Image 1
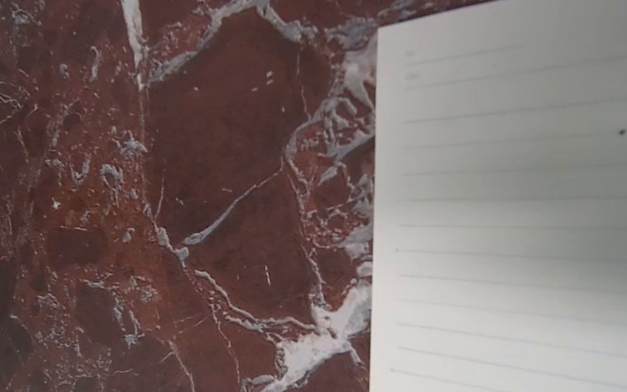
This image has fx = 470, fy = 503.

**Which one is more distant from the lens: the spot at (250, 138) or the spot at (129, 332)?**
spot at (129, 332)

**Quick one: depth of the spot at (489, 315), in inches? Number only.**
5.9

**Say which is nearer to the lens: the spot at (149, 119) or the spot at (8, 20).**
spot at (149, 119)

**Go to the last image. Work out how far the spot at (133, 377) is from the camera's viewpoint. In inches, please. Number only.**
9.0

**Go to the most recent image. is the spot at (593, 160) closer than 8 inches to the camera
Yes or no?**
yes

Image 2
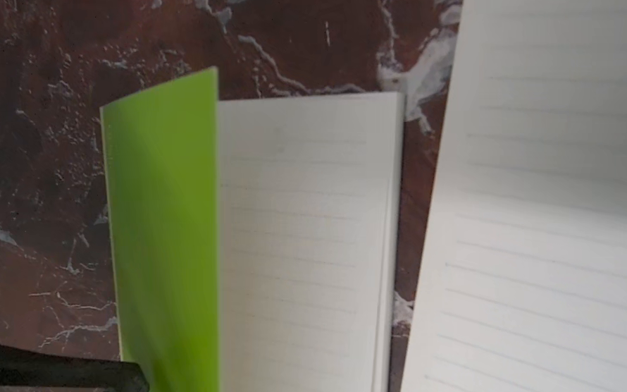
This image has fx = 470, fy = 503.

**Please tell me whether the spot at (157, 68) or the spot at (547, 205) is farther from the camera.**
spot at (157, 68)

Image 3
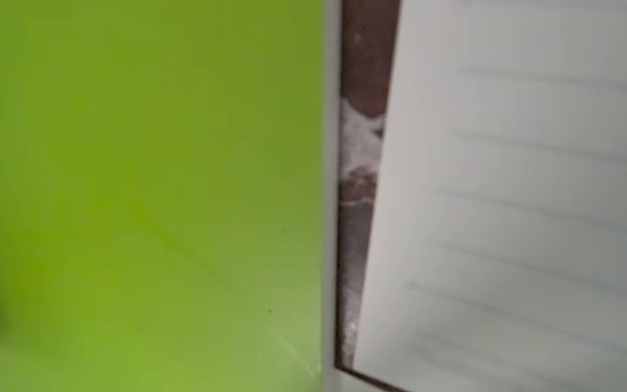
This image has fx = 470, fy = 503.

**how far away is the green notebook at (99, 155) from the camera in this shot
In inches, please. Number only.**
4.2

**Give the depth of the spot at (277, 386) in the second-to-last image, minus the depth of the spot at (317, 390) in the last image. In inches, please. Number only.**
4.3

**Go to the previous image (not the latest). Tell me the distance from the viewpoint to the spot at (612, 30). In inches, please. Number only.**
5.6

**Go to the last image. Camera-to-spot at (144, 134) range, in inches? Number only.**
3.9

